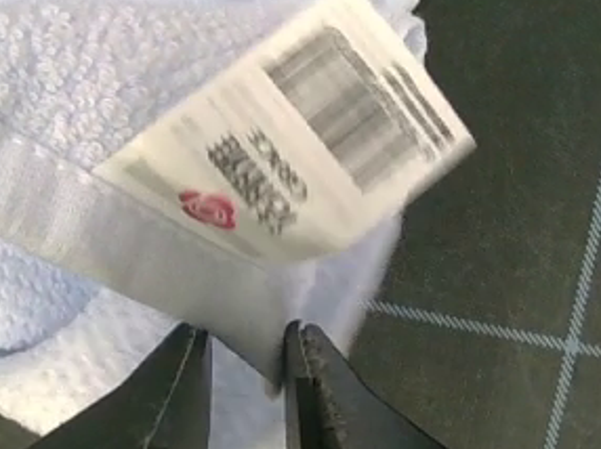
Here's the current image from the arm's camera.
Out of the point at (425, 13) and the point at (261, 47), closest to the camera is the point at (261, 47).
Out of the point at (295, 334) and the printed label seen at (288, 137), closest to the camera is the printed label seen at (288, 137).
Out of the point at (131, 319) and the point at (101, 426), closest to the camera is the point at (101, 426).
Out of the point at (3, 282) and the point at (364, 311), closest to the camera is the point at (3, 282).
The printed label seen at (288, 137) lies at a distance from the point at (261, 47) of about 13 millimeters.
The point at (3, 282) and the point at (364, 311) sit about 99 millimeters from each other.
